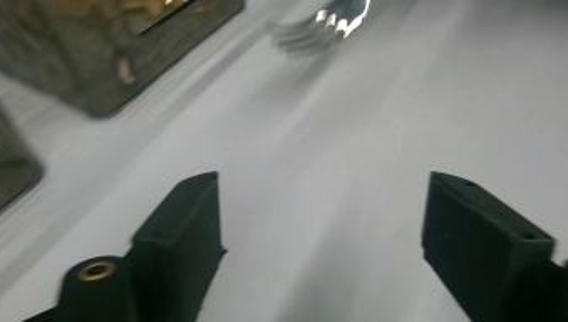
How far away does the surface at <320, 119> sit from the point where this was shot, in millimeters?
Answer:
211mm
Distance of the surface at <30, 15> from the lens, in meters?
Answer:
0.160m
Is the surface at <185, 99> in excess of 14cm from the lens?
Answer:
yes
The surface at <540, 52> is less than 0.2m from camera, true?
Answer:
no
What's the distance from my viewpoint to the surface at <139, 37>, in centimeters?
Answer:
19.8cm
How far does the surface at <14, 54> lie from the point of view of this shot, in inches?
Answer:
7.7in
